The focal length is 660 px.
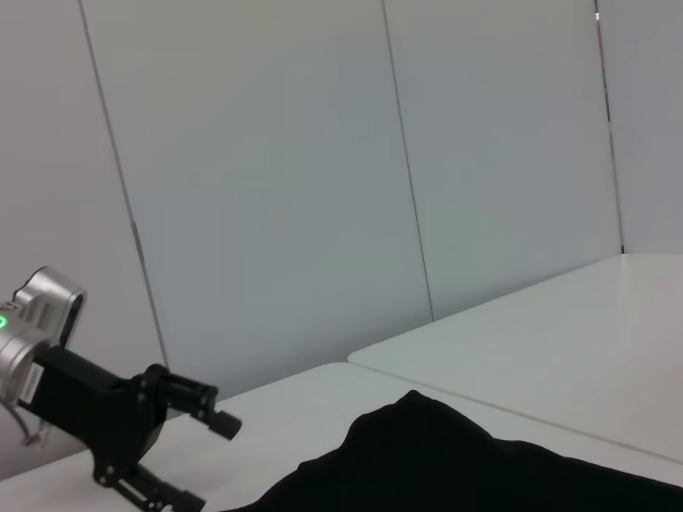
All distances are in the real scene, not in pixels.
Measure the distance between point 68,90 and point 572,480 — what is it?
63.8 centimetres

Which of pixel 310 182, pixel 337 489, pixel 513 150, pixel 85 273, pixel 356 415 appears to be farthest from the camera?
pixel 513 150

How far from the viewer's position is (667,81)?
3.347ft

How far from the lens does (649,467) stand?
471 mm

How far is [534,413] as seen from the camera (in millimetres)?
591

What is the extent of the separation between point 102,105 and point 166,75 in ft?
0.267

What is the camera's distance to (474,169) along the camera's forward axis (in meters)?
1.004

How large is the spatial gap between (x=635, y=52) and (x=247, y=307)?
729 millimetres

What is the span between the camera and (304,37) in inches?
33.87

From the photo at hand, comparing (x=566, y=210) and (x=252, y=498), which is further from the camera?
(x=566, y=210)

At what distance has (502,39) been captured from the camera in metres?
1.005

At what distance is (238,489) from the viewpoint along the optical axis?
55.1 centimetres

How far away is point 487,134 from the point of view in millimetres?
1008

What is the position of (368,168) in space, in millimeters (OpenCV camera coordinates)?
(38, -123, 920)

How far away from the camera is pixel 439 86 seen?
3.153ft

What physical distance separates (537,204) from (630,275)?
0.176m

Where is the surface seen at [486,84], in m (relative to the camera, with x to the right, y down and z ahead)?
(0.218, -0.259, 0.999)

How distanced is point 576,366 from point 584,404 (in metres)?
0.098

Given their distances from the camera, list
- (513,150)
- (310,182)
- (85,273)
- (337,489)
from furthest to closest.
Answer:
(513,150)
(310,182)
(85,273)
(337,489)

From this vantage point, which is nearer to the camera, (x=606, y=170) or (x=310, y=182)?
(x=310, y=182)

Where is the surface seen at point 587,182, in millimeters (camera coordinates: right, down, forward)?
(412, -123, 1111)

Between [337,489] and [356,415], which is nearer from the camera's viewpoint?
[337,489]

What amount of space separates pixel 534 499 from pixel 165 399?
26.8 cm
